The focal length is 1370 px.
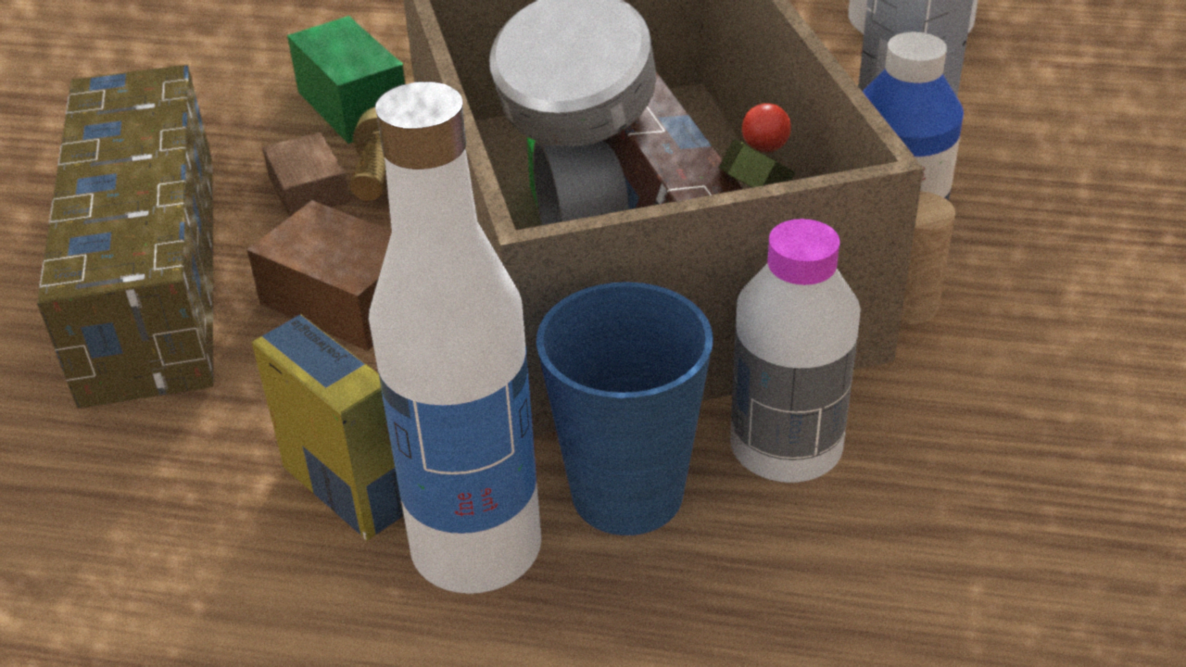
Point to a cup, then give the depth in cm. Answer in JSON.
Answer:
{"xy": [625, 431], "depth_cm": 57.2}

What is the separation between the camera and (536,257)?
0.61m

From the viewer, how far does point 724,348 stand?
675 millimetres

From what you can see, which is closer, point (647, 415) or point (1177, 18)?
point (647, 415)

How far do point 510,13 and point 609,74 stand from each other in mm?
180

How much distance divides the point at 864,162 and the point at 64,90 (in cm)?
57.3

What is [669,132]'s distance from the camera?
0.73m

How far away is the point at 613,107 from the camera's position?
70.1cm

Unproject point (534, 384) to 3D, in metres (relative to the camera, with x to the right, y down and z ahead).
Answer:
(-0.028, 0.025, 0.657)

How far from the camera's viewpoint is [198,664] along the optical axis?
22.88 inches

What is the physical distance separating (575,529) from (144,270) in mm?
248

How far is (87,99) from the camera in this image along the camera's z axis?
0.80 metres

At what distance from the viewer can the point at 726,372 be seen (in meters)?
0.69

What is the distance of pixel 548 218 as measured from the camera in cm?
78.9

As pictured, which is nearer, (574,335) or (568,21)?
(574,335)

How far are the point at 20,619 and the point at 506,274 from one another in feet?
0.90

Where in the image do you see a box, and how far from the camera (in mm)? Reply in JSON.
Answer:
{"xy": [330, 423], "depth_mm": 591}

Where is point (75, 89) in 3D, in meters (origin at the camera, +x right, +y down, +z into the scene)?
(-0.305, -0.144, 0.807)
